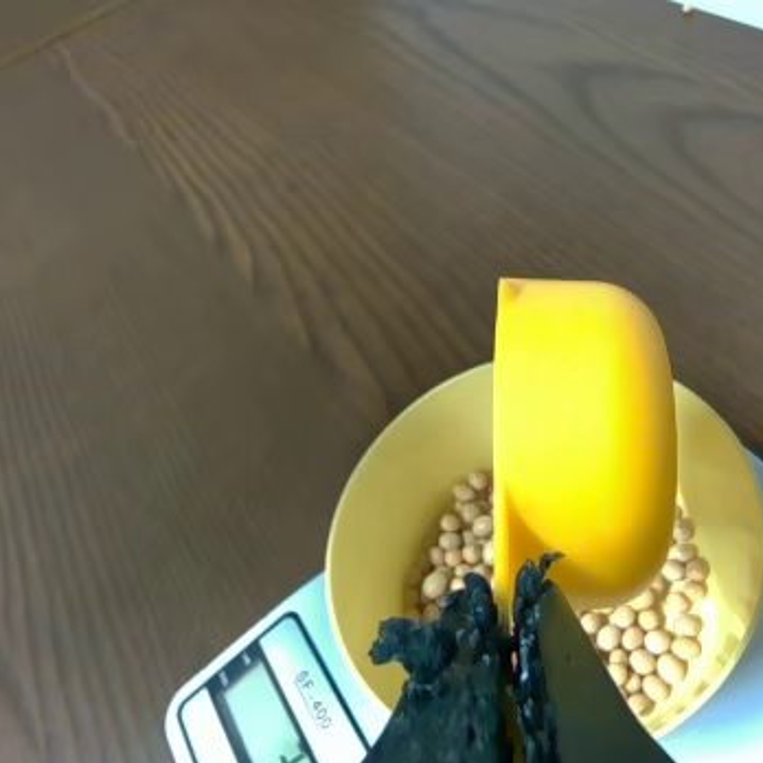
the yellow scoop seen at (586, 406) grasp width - 2.9 cm
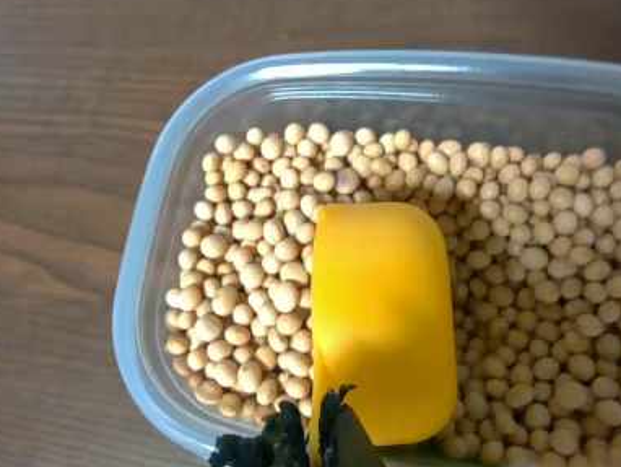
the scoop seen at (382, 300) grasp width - 3.2 cm
